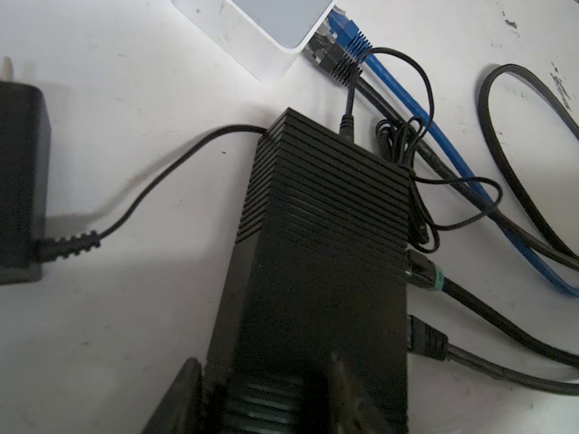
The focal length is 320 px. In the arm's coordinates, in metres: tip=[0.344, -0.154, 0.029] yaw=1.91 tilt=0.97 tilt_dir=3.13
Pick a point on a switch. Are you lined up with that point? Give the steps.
Switch: pixel (327, 218)
Going straight down, the gripper lands at: (260, 374)
Offset right in the image ≈ 0.023 m
Offset up in the image ≈ 0.047 m
Image right, in the arm's axes = (cos(yaw), sin(yaw)) = (cos(1.91), sin(1.91)) = (-0.333, 0.943)
Image up, in the arm's axes = (-sin(yaw), cos(yaw)) = (-0.943, -0.333)
Move = offset right × image right + offset up × image up = 0.023 × (-0.333, 0.943) + 0.047 × (-0.943, -0.333) = (-0.052, 0.006) m
Goal = tip + move = (0.344, -0.154) + (-0.052, 0.006) = (0.292, -0.148) m
Distance to move = √((-0.052)² + 0.006²) = 0.052 m
Lined up (within 0.02 m)? 0.052 ≥ 0.02, so no
